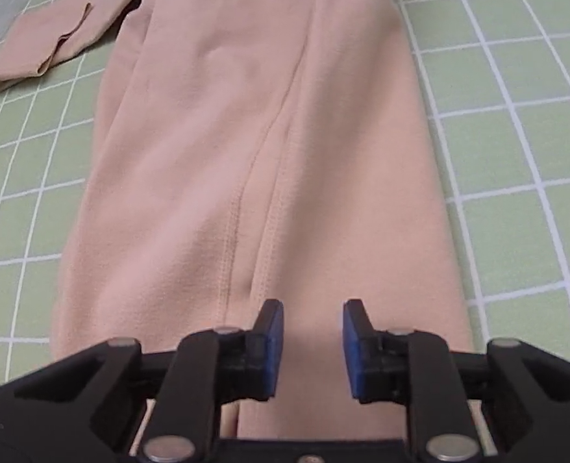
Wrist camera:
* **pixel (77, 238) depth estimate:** 8.5 in
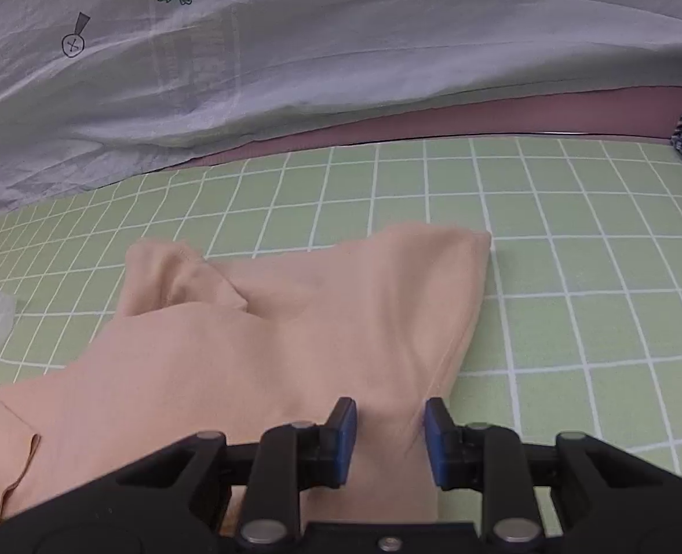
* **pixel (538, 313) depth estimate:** 8.3 in
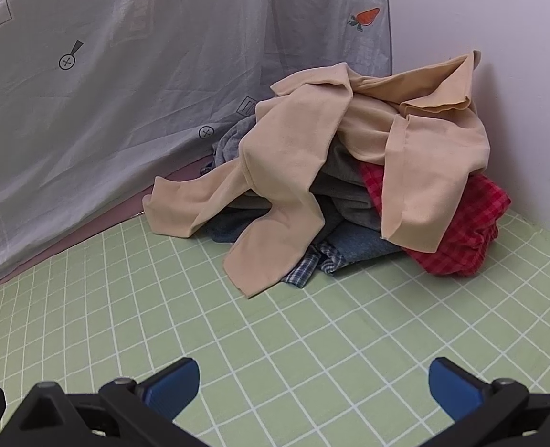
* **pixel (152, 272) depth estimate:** 18.8 in
